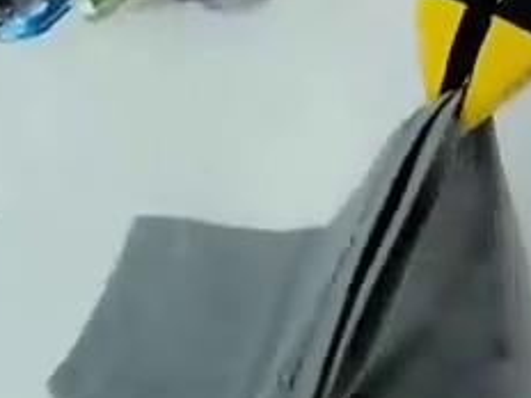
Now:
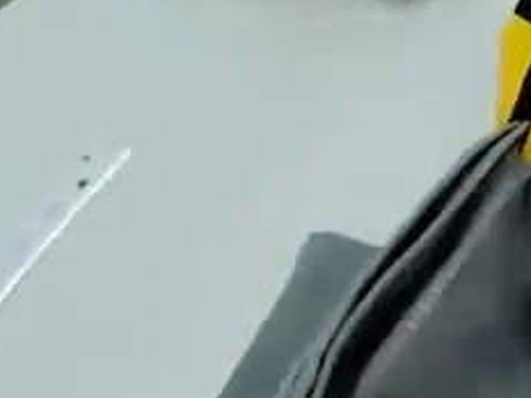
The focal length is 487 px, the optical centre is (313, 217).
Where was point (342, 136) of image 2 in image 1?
[174, 137]
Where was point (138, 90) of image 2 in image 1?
[32, 131]
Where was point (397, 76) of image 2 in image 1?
[223, 78]
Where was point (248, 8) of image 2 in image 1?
[116, 42]
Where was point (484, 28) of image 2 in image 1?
[307, 17]
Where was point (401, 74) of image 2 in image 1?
[227, 75]
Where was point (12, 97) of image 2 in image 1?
out of view
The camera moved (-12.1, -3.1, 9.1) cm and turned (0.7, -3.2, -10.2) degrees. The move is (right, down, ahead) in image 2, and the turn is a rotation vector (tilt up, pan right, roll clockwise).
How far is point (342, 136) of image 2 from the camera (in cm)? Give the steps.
In image 1: (174, 137)
Lens distortion: too large to triangulate
Estimated depth ≈ 39.1 cm
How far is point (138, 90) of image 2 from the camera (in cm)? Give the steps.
In image 1: (32, 131)
Lens distortion: too large to triangulate
Estimated depth ≈ 46.8 cm
